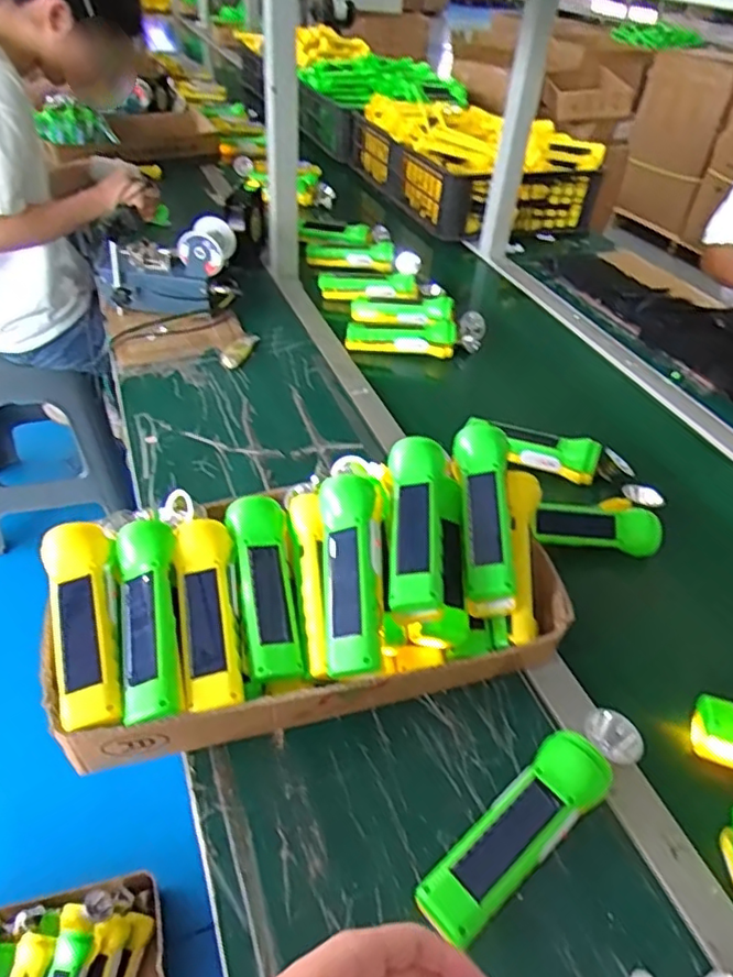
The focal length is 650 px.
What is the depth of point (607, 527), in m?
0.696
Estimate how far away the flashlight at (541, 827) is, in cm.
47.6
